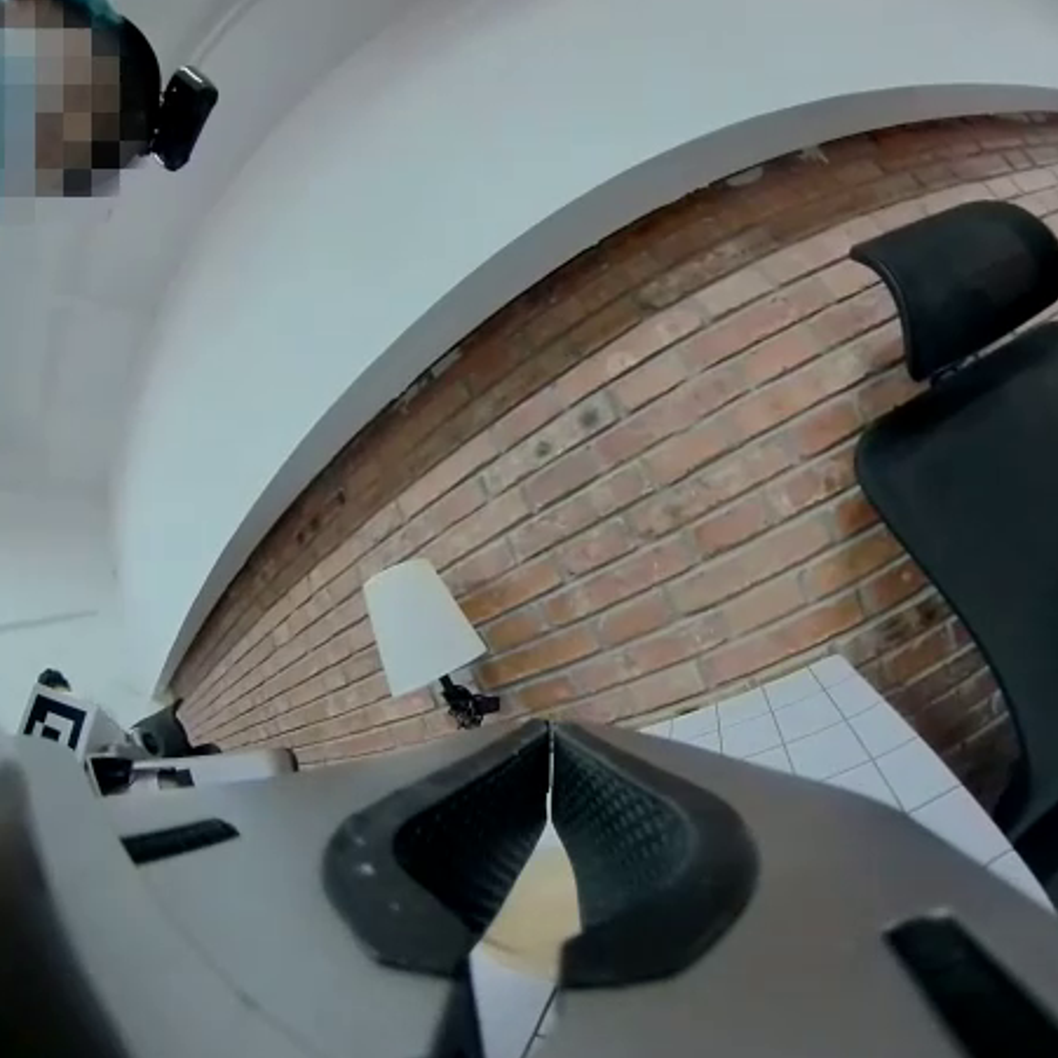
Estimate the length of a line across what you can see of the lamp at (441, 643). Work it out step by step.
Real size ≈ 14.5 cm
Edges: (381, 663), (475, 632)
Size in the image = sqrt((475 - 381)^2 + (663 - 632)^2) = 99 px
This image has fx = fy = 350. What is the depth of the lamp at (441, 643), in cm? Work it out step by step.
Distance = focal length * real size / size in the image = 350 * 14.5 / 99 = 51.3 cm
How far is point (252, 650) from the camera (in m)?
0.968
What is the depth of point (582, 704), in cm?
55.2
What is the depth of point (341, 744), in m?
0.815
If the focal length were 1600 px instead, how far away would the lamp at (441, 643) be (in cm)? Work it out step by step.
Distance = focal length * real size / size in the image = 1600 * 14.5 / 99 = 234.3 cm
